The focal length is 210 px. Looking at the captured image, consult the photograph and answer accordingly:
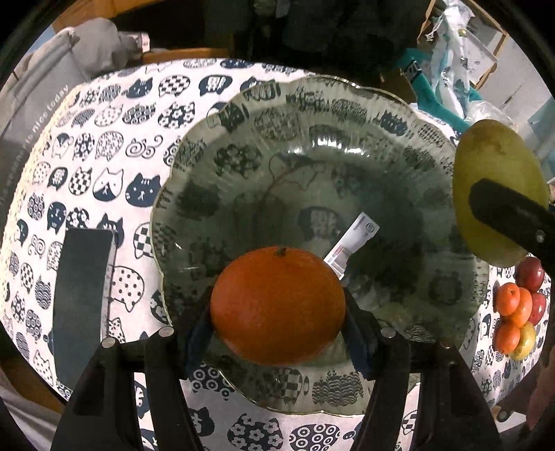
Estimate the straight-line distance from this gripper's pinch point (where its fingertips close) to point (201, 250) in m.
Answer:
0.064

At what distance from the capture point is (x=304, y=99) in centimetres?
18.4

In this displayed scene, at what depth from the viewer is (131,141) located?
0.171m

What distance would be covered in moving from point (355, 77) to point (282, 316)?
2.335 feet

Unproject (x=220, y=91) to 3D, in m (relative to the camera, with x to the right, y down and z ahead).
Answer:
(-0.058, -0.150, 0.182)

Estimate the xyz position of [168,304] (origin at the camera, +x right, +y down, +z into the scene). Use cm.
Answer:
(-6.2, 4.1, 10.7)

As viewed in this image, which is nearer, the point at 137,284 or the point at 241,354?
the point at 241,354

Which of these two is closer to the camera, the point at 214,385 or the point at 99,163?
the point at 214,385

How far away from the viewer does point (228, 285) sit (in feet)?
0.284

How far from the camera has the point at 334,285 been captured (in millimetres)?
90

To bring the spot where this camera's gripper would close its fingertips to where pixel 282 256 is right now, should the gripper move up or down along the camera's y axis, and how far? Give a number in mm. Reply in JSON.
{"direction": "up", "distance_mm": 25}

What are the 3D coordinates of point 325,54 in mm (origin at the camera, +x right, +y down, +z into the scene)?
(138, -499, 424)

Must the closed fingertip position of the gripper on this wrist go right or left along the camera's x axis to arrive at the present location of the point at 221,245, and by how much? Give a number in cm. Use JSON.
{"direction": "left", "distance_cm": 4.2}

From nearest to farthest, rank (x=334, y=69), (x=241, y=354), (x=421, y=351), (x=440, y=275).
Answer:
(x=421, y=351), (x=241, y=354), (x=440, y=275), (x=334, y=69)

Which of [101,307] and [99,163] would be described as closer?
[101,307]

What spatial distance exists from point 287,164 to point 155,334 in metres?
0.162

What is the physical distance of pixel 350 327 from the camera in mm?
82

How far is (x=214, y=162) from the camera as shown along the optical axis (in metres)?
0.176

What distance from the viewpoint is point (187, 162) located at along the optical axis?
0.524ft

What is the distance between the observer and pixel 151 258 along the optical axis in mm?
152

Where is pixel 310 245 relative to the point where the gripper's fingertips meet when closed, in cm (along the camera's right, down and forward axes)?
(2.7, -2.6, 3.3)

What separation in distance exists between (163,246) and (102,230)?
8.7 centimetres

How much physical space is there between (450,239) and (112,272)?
30.9cm

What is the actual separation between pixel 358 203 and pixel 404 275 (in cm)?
7.5

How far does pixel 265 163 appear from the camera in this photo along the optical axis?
0.180 metres

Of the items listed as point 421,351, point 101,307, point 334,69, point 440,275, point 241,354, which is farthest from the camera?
point 334,69

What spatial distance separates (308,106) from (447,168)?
16.9 centimetres
